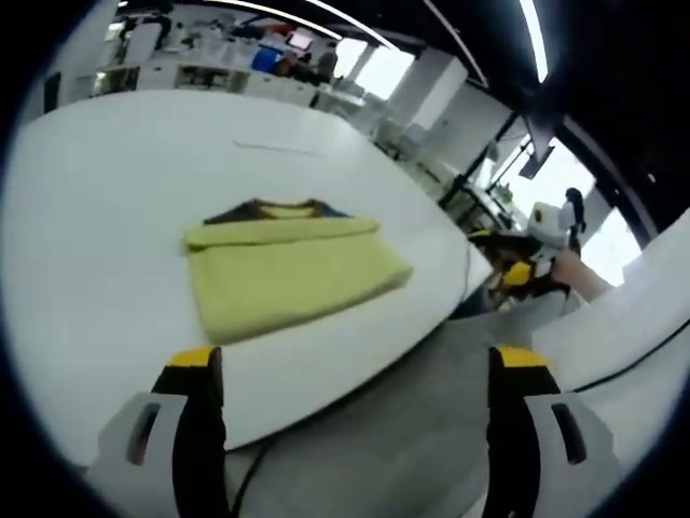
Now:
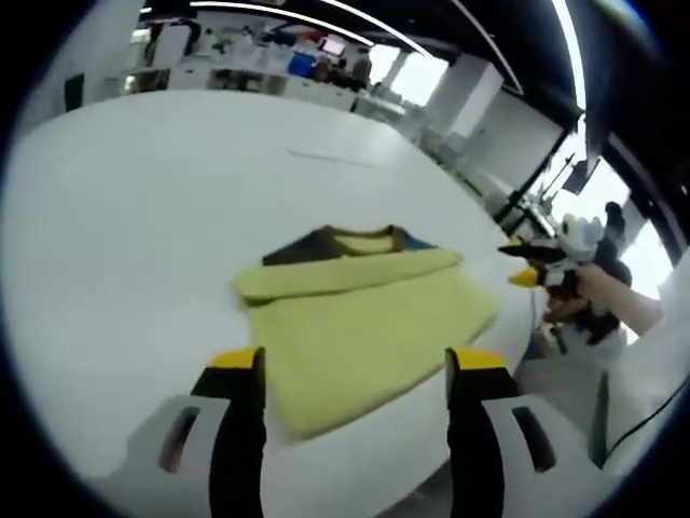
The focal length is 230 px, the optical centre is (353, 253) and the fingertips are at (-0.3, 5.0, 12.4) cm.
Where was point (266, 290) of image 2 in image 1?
[203, 240]
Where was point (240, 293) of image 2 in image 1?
[185, 242]
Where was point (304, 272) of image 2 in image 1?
[233, 229]
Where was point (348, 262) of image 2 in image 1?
[269, 223]
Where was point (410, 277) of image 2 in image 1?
[326, 237]
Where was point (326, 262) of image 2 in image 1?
[250, 223]
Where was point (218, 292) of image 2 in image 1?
[167, 245]
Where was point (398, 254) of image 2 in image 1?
[315, 219]
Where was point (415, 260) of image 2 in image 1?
[331, 225]
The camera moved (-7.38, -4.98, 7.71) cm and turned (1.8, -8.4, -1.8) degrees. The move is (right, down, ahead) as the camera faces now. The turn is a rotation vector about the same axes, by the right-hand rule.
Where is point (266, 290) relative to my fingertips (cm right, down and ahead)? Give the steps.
In image 1: (203, 240)
Lens distortion: too large to triangulate
Estimated depth ≈ 20.7 cm
Right of the camera ≈ -8.4 cm
Down from the camera ≈ 3.6 cm
From the fingertips = (right, down, depth) - fingertips = (-8.4, 3.6, 20.7) - (-0.3, 5.0, 12.4) = (-8.1, -1.4, 8.3) cm
Between the fingers? no
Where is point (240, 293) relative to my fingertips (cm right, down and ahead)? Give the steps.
In image 1: (185, 242)
Lens distortion: too large to triangulate
Estimated depth ≈ 20.3 cm
Right of the camera ≈ -11.2 cm
Down from the camera ≈ 3.9 cm
From the fingertips = (right, down, depth) - fingertips = (-11.2, 3.9, 20.3) - (-0.3, 5.0, 12.4) = (-10.9, -1.1, 7.9) cm
Between the fingers? no
